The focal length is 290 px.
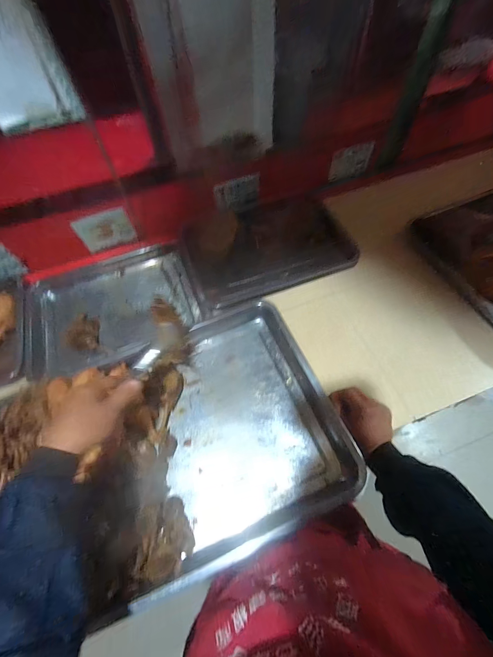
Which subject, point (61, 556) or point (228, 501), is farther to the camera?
point (228, 501)

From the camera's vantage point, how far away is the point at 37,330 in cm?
63.8

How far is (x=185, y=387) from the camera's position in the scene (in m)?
0.57

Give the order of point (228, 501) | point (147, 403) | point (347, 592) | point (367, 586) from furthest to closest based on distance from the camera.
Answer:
1. point (147, 403)
2. point (228, 501)
3. point (367, 586)
4. point (347, 592)

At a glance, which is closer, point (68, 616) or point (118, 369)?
point (68, 616)

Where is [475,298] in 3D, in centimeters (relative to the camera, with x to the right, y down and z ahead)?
(48.1, -6.3, 60.4)

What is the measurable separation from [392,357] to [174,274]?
0.53 meters

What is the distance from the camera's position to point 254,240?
0.72 meters

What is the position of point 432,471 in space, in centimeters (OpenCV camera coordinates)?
(27.4, 21.0, 42.3)

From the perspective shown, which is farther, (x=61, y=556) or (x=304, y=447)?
(x=304, y=447)

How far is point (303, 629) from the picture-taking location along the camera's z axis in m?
0.24

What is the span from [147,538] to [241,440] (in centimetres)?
20.0

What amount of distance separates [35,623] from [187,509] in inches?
9.16

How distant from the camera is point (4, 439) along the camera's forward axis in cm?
49.1

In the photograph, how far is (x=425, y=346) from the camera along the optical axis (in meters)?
0.58

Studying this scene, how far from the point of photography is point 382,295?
64.3 cm

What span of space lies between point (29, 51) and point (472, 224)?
864 mm

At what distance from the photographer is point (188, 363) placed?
0.60 metres

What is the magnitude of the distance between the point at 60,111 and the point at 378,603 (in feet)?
2.62

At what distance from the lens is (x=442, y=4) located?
57.6 centimetres

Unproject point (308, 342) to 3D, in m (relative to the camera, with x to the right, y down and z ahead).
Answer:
(0.134, 0.029, 0.619)

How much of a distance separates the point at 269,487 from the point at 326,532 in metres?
0.10

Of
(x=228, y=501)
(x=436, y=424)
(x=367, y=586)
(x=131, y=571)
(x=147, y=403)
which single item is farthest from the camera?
(x=436, y=424)
